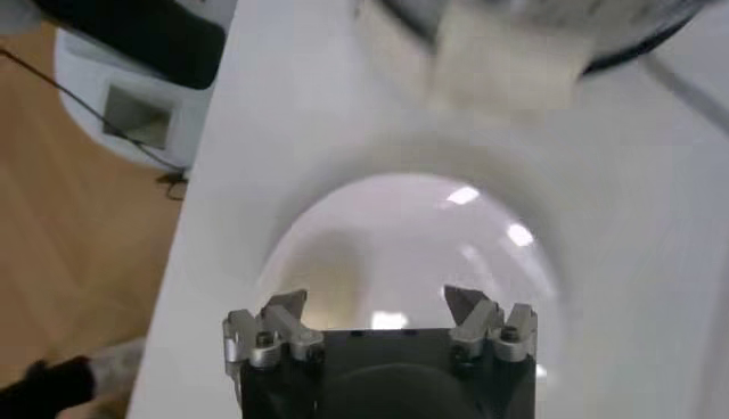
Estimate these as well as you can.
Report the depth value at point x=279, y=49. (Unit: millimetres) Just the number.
413
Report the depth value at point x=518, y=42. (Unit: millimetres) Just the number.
208
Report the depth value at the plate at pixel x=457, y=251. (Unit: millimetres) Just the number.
404
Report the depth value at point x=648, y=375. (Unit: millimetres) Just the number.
409
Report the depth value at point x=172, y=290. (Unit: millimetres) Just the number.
407
